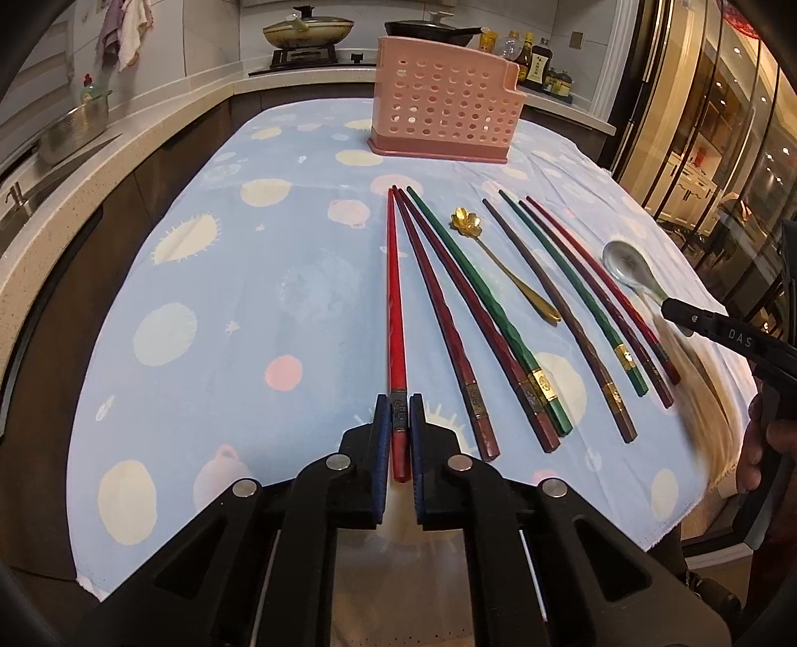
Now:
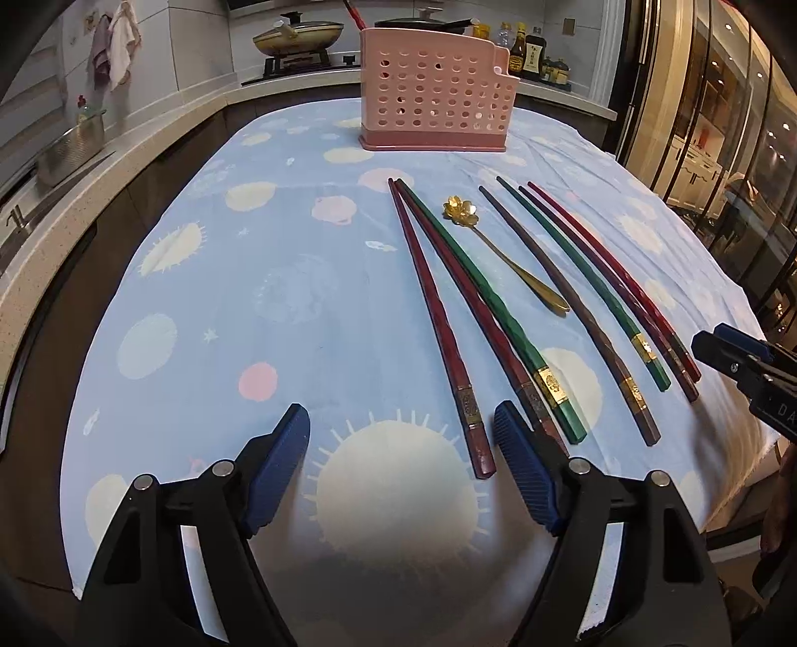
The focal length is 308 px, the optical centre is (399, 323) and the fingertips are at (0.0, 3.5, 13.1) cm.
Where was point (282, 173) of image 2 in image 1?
[296, 172]
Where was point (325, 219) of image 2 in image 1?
[340, 221]
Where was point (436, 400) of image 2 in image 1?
[446, 393]
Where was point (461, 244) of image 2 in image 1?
[466, 254]
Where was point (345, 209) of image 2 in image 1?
[360, 213]
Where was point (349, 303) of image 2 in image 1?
[366, 304]
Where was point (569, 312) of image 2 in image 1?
[560, 322]
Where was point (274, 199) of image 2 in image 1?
[290, 197]
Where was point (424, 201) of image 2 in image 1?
[433, 210]
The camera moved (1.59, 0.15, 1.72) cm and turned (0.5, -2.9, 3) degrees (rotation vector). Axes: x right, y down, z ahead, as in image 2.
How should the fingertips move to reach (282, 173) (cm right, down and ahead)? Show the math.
Same point in image 1: (296, 172)
Lens distortion: noticeable, but triangulation still works here
Without the rotation = (296, 172) rotated by (-0.5, 2.9, -3) degrees = (306, 183)
Shift in x = 306 − 282 = 24 px
Pixels from centre = 306 − 399 = -93 px
Depth = (focal length × move right − pixels from centre × move ahead) ÷ shift = (308 × 1.59 − (-93) × 1.72) ÷ 24 = (489.72 − (-159.96)) ÷ 24 = 649.68 ÷ 24 = 27.1 cm
Right of the camera ≈ -11.9 cm
Down from the camera ≈ -15.3 cm
Offset = (right, down, depth) − fingertips = (-11.9, -15.3, 27.1) − (0.0, 3.5, 13.1) = (-11.9, -18.8, 14.0) cm
Between the fingers? no
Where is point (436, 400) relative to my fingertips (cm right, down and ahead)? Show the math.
Same point in image 1: (446, 393)
Lens distortion: small
Without the rotation = (446, 393) rotated by (-0.5, 2.9, -3) degrees = (466, 394)
Shift in x = 466 − 436 = 30 px
Pixels from centre = 466 − 399 = 67 px
Depth = (focal length × move right − pixels from centre × move ahead) ÷ shift = (308 × 1.59 − 67 × 1.72) ÷ 30 = (489.72 − 115.24) ÷ 30 = 374.48 ÷ 30 = 12.5 cm
Right of the camera = (x − centre x) × depth ÷ focal length = (436 − 399) × 12.5 ÷ 308 = 1.5 cm
Down from the camera = (y − centre y) × depth ÷ focal length = (400 − 323) × 12.5 ÷ 308 = 3.1 cm
Offset = (right, down, depth) − fingertips = (1.5, 3.1, 12.5) − (0.0, 3.5, 13.1) = (1.5, -0.4, -0.6) cm
Between the fingers? yes
